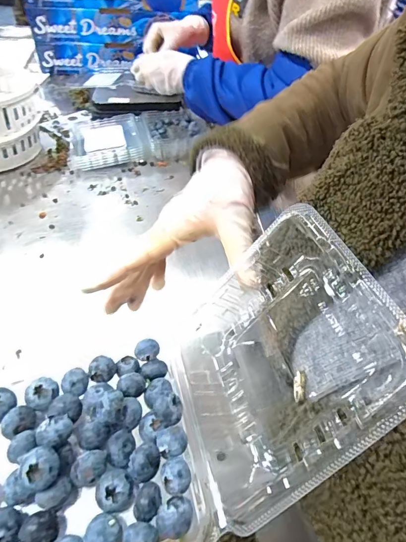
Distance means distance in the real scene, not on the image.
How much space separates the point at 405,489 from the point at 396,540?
0.054 ft

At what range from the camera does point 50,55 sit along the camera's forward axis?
0.817 m

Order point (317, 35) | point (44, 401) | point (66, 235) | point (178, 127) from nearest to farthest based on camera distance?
point (44, 401)
point (317, 35)
point (66, 235)
point (178, 127)

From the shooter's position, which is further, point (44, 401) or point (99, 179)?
point (99, 179)

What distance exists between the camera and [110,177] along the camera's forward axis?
60.4cm

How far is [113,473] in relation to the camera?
0.206 m

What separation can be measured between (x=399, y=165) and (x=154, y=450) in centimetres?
19.1

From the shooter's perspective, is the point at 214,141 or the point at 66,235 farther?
the point at 66,235

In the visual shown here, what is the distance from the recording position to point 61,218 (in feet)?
1.778

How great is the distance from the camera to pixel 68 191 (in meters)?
0.578

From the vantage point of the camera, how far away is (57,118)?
0.703 meters

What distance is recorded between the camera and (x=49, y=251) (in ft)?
1.643

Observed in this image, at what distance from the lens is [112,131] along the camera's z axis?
0.651m

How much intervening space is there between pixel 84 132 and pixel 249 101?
31.1cm

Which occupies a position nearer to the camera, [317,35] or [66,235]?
[317,35]

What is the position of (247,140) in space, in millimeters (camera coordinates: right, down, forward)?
(37, -108, 280)

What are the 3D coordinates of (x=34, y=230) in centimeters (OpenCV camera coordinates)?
(-22.5, -6.5, 52.5)

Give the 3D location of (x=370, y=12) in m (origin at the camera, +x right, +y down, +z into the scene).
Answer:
(0.213, -0.330, 0.398)

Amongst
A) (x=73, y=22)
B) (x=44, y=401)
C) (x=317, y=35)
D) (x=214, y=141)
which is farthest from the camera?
(x=73, y=22)

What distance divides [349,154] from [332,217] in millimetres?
39

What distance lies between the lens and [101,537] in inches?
7.56

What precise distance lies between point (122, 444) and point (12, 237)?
39.2 centimetres

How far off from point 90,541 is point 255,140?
25.5cm
